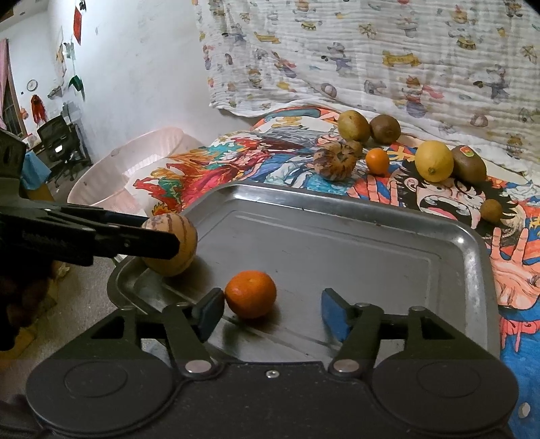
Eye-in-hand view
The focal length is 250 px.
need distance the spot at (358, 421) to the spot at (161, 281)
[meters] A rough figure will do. 0.21 meters.
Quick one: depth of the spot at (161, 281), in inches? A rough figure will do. 8 inches.
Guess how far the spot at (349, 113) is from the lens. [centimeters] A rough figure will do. 38 centimeters.
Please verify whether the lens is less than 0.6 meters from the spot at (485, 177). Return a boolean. True
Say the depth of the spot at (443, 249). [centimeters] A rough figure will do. 19 centimeters.
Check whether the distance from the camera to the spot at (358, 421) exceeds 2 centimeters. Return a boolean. True
